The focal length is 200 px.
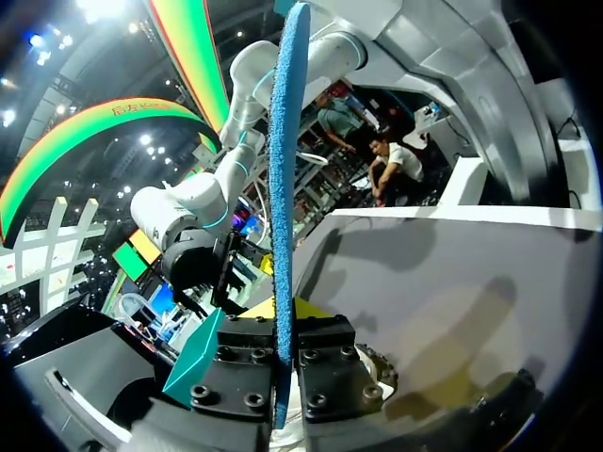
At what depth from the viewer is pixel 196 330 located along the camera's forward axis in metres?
0.704

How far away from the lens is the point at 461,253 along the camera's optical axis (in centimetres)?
24.2

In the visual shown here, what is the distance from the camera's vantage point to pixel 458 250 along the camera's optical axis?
25.2 centimetres

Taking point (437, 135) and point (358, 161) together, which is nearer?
point (437, 135)

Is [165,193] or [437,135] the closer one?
[165,193]

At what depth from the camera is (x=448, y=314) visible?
0.194 metres

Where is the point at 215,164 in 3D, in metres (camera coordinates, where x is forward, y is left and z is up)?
(2.133, 0.932, 0.717)

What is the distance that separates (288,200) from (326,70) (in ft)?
1.373

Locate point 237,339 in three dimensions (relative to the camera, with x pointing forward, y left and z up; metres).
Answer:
(0.072, 0.024, -0.048)

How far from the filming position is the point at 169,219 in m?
0.284

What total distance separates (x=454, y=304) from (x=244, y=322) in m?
0.280

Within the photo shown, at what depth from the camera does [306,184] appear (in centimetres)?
247.4

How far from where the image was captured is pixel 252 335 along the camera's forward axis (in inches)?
2.85

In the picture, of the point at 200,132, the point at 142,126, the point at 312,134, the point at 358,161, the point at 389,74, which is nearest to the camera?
the point at 389,74

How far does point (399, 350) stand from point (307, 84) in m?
0.480

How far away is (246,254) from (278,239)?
20.0 centimetres

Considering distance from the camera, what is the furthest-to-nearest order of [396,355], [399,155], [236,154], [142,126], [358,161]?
1. [142,126]
2. [358,161]
3. [399,155]
4. [236,154]
5. [396,355]

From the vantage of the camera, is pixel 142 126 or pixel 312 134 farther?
pixel 142 126

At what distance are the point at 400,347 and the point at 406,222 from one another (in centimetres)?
31.5

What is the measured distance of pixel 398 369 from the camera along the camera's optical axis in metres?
0.193

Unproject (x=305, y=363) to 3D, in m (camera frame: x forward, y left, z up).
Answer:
(0.062, -0.004, -0.052)

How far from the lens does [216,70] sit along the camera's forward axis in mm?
3518

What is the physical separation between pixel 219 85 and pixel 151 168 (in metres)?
3.126
